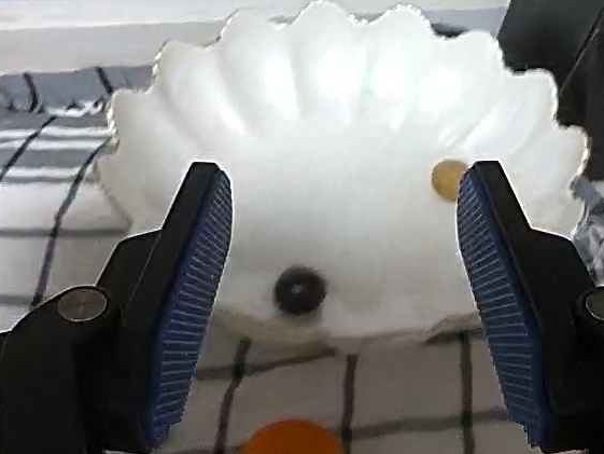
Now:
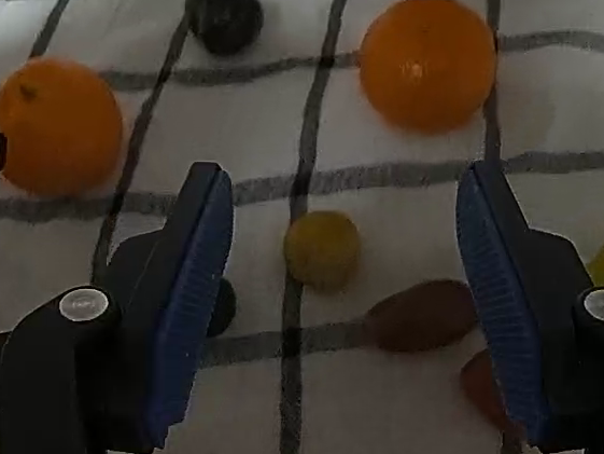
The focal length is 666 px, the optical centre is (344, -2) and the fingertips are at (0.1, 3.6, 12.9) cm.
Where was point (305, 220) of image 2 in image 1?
out of view
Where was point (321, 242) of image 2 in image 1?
out of view
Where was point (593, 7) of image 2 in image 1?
[429, 394]
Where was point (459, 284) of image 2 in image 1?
out of view
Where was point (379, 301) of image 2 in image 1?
out of view
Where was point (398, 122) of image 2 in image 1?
out of view
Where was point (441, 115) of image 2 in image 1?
out of view
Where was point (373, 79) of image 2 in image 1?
out of view
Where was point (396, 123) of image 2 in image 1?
out of view
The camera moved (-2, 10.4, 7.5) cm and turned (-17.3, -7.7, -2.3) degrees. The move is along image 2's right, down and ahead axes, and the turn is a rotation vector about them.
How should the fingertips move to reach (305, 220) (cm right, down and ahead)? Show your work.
In image 1: out of view, so can't triangulate
Depth ≈ 18.3 cm
Right of the camera ≈ -1.1 cm
Down from the camera ≈ 6.3 cm
From the fingertips = (right, down, depth) - fingertips = (-1.1, 6.3, 18.3) - (0.1, 3.6, 12.9) = (-1.2, 2.7, 5.4) cm
Between the fingers? no
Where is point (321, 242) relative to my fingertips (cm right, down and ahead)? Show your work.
In image 1: out of view, so can't triangulate
Depth ≈ 17.7 cm
Right of the camera ≈ -0.6 cm
Down from the camera ≈ 6.8 cm
From the fingertips = (right, down, depth) - fingertips = (-0.6, 6.8, 17.7) - (0.1, 3.6, 12.9) = (-0.7, 3.2, 4.8) cm
Between the fingers? no
